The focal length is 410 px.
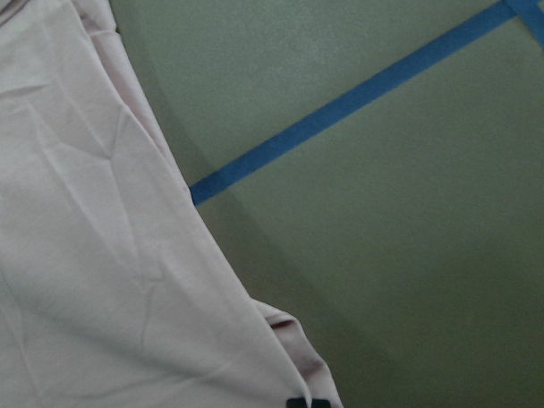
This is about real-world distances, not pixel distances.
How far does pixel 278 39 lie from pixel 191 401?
0.551 feet

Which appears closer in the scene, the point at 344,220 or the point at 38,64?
the point at 344,220

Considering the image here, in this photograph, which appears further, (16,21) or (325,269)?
(16,21)

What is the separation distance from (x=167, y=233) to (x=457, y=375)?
0.132m

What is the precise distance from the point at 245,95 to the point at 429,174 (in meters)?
0.092

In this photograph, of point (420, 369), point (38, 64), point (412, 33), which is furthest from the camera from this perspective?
point (38, 64)

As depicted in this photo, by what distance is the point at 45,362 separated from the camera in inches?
7.38

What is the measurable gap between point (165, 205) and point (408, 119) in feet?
0.376

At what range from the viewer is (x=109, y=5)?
0.702ft

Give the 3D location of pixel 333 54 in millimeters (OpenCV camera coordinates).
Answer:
(29, -70, 193)

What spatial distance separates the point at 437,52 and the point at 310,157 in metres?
0.074

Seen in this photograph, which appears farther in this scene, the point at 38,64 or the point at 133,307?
the point at 38,64

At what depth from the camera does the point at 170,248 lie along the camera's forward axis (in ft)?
0.593

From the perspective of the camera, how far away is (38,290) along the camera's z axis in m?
0.189

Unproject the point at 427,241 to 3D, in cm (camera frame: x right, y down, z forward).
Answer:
(6.5, 1.5, 17.3)

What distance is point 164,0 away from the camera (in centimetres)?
21.3

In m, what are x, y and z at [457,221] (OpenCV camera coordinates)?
(0.077, 0.007, 0.172)

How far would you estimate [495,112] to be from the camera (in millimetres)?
177

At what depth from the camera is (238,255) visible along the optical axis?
0.184m

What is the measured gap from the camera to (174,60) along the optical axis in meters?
0.206

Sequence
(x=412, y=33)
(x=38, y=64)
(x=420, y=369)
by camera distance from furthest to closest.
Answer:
1. (x=38, y=64)
2. (x=412, y=33)
3. (x=420, y=369)

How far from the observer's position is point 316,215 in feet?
0.597

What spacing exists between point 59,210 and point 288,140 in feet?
0.368
